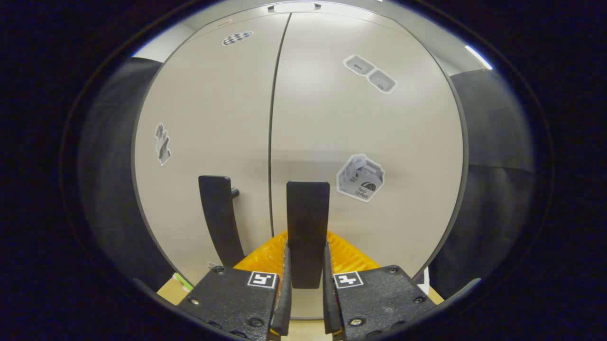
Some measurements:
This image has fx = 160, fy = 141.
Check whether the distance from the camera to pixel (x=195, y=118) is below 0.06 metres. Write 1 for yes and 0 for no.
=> 0
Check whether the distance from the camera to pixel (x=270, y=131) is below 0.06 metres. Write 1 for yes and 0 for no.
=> 0
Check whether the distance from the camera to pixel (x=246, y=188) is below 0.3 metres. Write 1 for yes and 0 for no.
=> 1
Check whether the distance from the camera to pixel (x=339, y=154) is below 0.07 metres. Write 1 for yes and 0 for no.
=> 0
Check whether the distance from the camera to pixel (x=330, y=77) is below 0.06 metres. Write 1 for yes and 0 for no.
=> 0
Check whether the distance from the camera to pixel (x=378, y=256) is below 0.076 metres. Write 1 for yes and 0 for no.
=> 0
